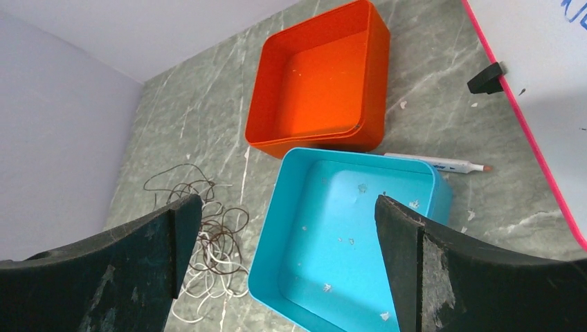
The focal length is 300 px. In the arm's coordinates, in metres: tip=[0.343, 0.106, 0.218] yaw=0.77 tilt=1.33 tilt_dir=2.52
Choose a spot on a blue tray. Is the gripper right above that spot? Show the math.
Blue tray: at (316, 277)
Spot straight below the gripper: (414, 247)
Offset right in the picture: about -0.119 m
Offset up in the picture: about -0.025 m
Picture right, in the arm's axes = (cos(yaw), sin(yaw)) = (cos(0.77), sin(0.77)) = (0.718, 0.696)
Picture up, in the arm's axes = (-sin(yaw), cos(yaw)) = (-0.696, 0.718)
Move = offset right * picture right + offset up * picture up = -0.119 * (0.718, 0.696) + (-0.025) * (-0.696, 0.718) = (-0.068, -0.101) m
Target = tip + move = (0.343, 0.106) + (-0.068, -0.101) = (0.275, 0.005) m
Length of the move = sqrt((-0.068)^2 + (-0.101)^2) = 0.122 m
Lined up (within 0.02 m)? 0.122 >= 0.02, so no
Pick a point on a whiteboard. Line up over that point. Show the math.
Whiteboard: at (531, 30)
Spot straight below the gripper: (414, 247)
Offset right in the picture: about 0.135 m
Offset up in the picture: about 0.152 m
Picture right, in the arm's axes = (cos(yaw), sin(yaw)) = (cos(0.77), sin(0.77)) = (0.718, 0.696)
Picture up, in the arm's axes = (-sin(yaw), cos(yaw)) = (-0.696, 0.718)
Move = offset right * picture right + offset up * picture up = 0.135 * (0.718, 0.696) + 0.152 * (-0.696, 0.718) = (-0.009, 0.203) m
Target = tip + move = (0.343, 0.106) + (-0.009, 0.203) = (0.334, 0.309) m
Length of the move = sqrt((-0.009)^2 + 0.203^2) = 0.203 m
Lined up already (within 0.02 m)? 0.203 >= 0.02, so no
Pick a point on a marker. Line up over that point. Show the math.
Marker: at (447, 165)
Spot straight below the gripper: (414, 247)
Offset right in the picture: about 0.047 m
Offset up in the picture: about 0.076 m
Picture right, in the arm's axes = (cos(yaw), sin(yaw)) = (cos(0.77), sin(0.77)) = (0.718, 0.696)
Picture up, in the arm's axes = (-sin(yaw), cos(yaw)) = (-0.696, 0.718)
Move = offset right * picture right + offset up * picture up = 0.047 * (0.718, 0.696) + 0.076 * (-0.696, 0.718) = (-0.019, 0.087) m
Target = tip + move = (0.343, 0.106) + (-0.019, 0.087) = (0.324, 0.193) m
Length of the move = sqrt((-0.019)^2 + 0.087^2) = 0.089 m
Lined up already (within 0.02 m)? 0.089 >= 0.02, so no
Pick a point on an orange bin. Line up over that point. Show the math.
Orange bin: at (320, 83)
Spot straight below the gripper: (414, 247)
Offset right in the picture: about -0.099 m
Offset up in the picture: about 0.245 m
Picture right, in the arm's axes = (cos(yaw), sin(yaw)) = (cos(0.77), sin(0.77)) = (0.718, 0.696)
Picture up, in the arm's axes = (-sin(yaw), cos(yaw)) = (-0.696, 0.718)
Move = offset right * picture right + offset up * picture up = -0.099 * (0.718, 0.696) + 0.245 * (-0.696, 0.718) = (-0.242, 0.107) m
Target = tip + move = (0.343, 0.106) + (-0.242, 0.107) = (0.101, 0.213) m
Length of the move = sqrt((-0.242)^2 + 0.107^2) = 0.265 m
Lined up already (within 0.02 m)? 0.265 >= 0.02, so no
